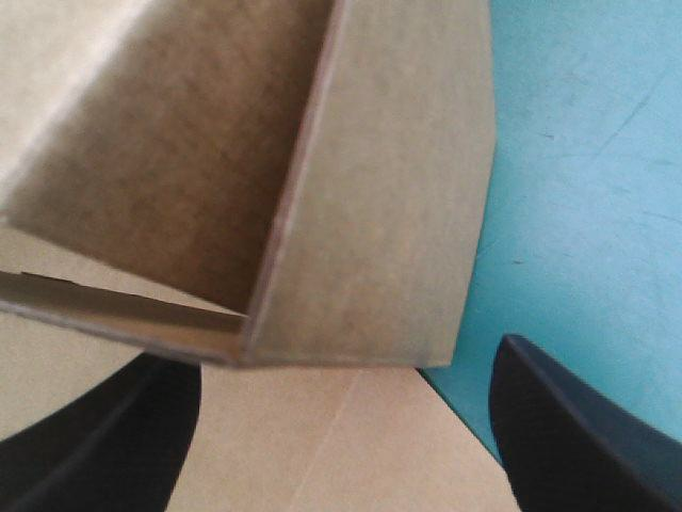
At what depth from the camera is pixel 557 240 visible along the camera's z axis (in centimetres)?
21.9

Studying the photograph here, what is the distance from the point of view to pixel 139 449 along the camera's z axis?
0.090 metres

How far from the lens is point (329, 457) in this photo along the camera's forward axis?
9.43 inches

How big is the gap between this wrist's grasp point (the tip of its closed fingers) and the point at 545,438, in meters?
0.045

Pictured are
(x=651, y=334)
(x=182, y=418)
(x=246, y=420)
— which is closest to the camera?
(x=182, y=418)

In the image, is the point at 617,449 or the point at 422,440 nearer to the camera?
the point at 617,449

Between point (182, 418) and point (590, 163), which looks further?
point (590, 163)

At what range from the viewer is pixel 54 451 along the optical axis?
72 mm

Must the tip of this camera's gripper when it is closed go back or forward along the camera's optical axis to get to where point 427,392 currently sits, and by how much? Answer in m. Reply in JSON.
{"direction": "forward", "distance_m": 0.106}

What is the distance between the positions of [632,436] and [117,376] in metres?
0.085

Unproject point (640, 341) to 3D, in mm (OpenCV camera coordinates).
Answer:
(116, 43, 204)

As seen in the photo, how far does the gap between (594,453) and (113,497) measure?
0.235 ft

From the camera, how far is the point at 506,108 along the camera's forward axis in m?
0.233

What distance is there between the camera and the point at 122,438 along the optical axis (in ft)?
0.272

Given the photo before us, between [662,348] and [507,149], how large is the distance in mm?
98

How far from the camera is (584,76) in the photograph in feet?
0.734

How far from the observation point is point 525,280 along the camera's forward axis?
221 millimetres

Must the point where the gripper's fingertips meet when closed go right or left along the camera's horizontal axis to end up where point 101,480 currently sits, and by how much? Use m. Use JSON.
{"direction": "left", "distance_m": 0.035}

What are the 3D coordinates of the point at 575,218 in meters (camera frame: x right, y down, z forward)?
(0.097, -0.005, 0.218)

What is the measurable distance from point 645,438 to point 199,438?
0.748ft

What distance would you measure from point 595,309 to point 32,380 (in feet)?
0.971

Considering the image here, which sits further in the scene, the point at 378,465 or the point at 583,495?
the point at 378,465

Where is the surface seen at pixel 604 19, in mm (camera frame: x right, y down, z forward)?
(112, -89, 224)

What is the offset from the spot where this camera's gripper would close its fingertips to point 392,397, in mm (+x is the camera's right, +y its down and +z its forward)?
(22, 41, 111)

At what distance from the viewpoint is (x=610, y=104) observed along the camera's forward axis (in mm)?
219

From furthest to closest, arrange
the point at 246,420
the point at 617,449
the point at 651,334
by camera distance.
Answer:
the point at 246,420 → the point at 651,334 → the point at 617,449

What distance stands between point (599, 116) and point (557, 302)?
0.079 m
